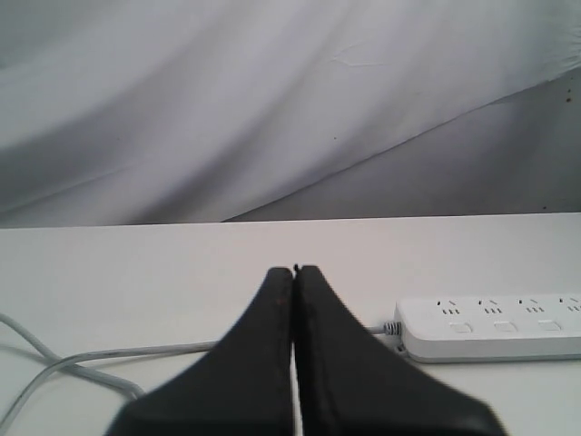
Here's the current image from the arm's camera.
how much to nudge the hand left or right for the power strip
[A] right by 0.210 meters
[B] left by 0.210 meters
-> [A] right by 0.210 meters
